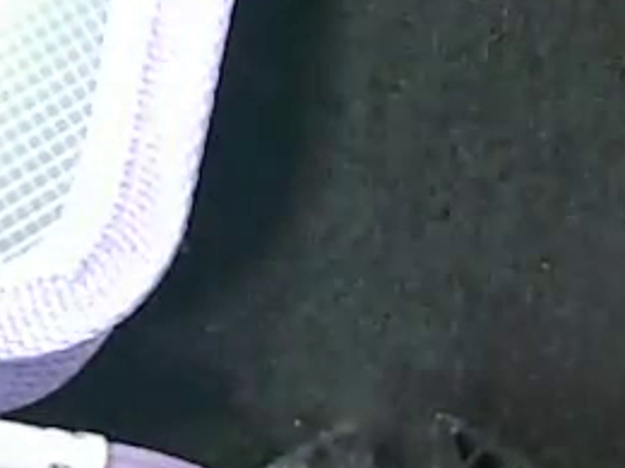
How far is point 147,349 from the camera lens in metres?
0.146

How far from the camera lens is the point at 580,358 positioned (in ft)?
0.462

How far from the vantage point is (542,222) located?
0.143 m

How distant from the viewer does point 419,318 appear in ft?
0.470

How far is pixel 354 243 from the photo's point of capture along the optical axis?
145 mm

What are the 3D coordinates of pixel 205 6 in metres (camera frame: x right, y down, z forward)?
(-0.013, -0.028, 0.137)

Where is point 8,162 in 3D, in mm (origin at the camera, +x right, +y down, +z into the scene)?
(-38, -9, 148)

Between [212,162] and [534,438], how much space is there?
0.056m

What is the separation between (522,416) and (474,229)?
2.6 cm

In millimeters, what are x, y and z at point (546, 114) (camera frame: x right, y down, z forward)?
(31, -16, 145)

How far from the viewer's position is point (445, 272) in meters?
0.144

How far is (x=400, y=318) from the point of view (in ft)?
0.471

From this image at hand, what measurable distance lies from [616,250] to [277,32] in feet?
0.178

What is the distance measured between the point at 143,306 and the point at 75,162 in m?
0.020

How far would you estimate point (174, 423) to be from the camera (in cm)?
14.5

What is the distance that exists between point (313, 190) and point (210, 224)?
0.56 inches

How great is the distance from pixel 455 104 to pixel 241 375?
4.6 centimetres

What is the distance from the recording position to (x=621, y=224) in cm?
14.2
